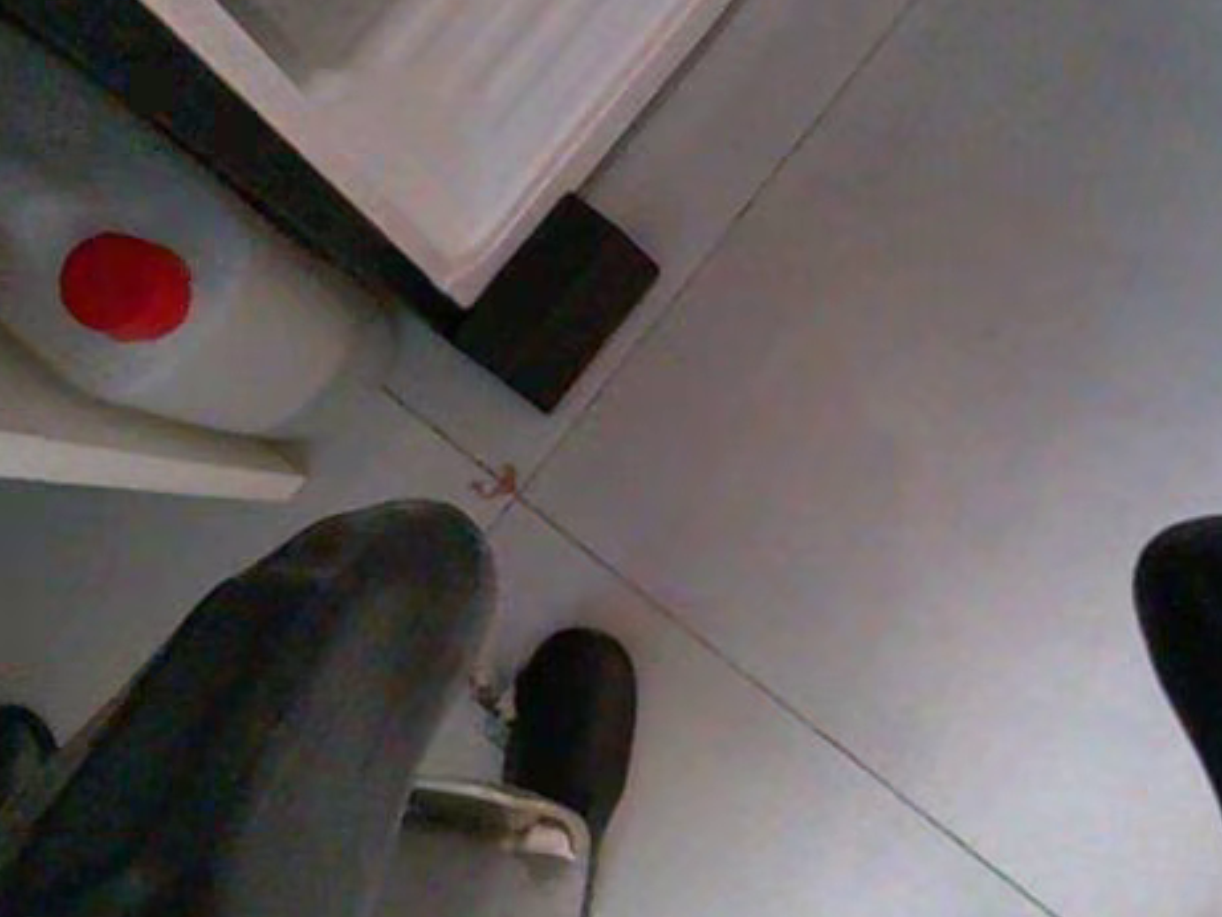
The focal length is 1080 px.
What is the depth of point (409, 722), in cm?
8.6
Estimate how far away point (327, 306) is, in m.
0.520
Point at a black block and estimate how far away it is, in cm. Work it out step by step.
Location: (557, 298)
Edges: (499, 374), (617, 227)
Size in pixels = √((617 - 499)² + (374 - 227)²) = 189 px
Physical size ≈ 11.1 cm
Depth = focal length · physical size / size in pixels = 1080 · 11.1 / 189 = 63.4 cm
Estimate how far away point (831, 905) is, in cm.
62.9
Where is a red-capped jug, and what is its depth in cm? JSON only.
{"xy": [128, 292], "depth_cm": 41.6}
